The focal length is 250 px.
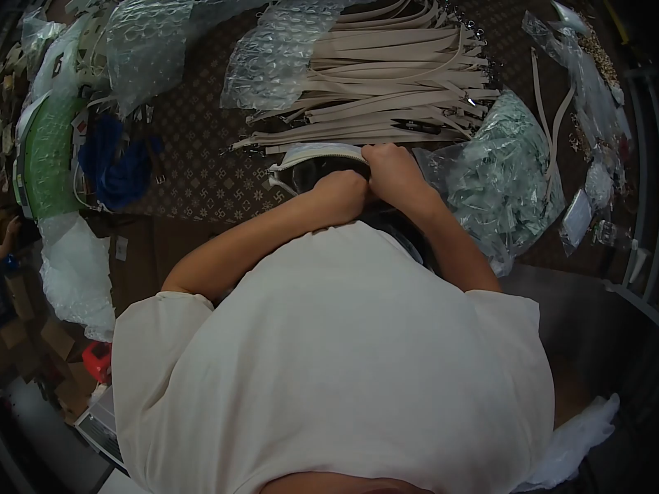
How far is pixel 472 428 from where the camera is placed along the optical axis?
12.0 centimetres

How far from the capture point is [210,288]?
0.277 m

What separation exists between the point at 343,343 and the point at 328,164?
287mm

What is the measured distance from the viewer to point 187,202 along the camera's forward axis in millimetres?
538

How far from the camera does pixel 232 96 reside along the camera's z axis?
16.26 inches

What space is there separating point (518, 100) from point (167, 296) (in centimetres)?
71.4

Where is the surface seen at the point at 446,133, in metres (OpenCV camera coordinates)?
(0.241, -0.229, 0.437)

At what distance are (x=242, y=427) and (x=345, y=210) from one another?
0.853 ft

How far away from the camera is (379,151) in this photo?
29.9cm

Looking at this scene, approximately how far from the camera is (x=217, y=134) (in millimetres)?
494

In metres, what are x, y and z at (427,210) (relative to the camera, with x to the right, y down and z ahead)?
(0.118, -0.043, 0.284)

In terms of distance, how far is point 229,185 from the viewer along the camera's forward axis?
52.1 cm

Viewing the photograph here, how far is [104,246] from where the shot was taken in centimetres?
63.5

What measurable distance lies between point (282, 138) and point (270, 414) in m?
0.483

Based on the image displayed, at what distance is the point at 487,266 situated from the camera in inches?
12.13

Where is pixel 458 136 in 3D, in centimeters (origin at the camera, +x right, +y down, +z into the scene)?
(27.1, -22.6, 43.9)
